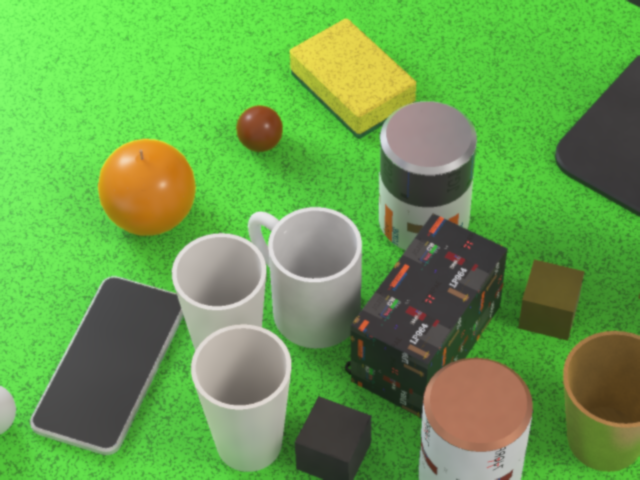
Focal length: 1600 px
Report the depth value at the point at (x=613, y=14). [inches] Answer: 57.4
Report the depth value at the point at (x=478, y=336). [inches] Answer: 49.0
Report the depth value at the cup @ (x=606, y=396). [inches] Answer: 47.2
